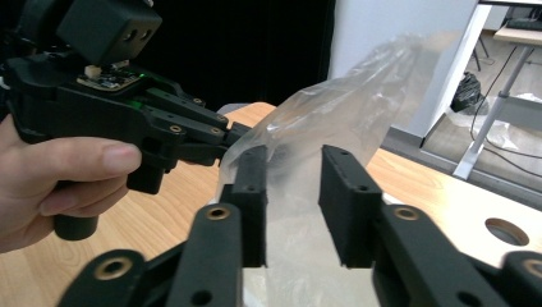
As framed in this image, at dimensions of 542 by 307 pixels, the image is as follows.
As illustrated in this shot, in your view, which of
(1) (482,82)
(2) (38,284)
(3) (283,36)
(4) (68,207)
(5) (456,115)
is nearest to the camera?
(4) (68,207)

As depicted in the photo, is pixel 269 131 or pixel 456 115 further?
pixel 456 115

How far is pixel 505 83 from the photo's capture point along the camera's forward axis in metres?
1.461

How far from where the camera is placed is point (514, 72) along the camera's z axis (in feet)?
4.666

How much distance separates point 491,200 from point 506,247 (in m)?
0.100

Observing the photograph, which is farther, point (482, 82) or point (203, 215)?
point (482, 82)

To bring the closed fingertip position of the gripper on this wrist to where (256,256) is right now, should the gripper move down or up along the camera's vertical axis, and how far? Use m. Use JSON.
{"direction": "down", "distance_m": 0.022}

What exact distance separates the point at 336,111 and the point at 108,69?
0.116 metres

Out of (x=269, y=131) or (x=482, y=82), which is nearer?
(x=269, y=131)

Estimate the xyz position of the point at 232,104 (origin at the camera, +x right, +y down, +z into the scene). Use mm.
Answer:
(-208, -266, 1516)

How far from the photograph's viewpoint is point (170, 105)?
15.3cm

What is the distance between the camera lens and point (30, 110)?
0.112 m

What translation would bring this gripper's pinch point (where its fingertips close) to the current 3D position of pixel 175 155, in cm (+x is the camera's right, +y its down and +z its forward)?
(-5.4, -0.5, 2.1)

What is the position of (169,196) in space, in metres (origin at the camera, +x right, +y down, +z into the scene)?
(-0.151, 0.065, 0.416)

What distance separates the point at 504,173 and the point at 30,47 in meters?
2.030

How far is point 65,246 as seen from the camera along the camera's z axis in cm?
33.7

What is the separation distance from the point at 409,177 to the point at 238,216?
482 millimetres

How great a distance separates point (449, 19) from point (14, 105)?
1.772 meters

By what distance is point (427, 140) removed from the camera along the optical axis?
1.815 metres

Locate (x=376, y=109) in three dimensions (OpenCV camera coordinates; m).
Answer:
(0.054, -0.022, 0.141)

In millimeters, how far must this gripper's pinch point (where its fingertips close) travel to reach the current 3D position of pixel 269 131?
27

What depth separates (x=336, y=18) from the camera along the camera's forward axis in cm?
170.3

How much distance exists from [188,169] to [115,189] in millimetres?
314

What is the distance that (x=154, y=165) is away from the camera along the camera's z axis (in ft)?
0.439

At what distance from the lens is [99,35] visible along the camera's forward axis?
11.4cm

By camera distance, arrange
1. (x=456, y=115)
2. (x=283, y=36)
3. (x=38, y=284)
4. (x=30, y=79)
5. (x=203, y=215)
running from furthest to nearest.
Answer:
(x=456, y=115)
(x=283, y=36)
(x=38, y=284)
(x=30, y=79)
(x=203, y=215)

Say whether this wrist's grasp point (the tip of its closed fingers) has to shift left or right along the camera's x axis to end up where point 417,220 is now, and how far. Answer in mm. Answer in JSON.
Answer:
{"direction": "right", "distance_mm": 26}
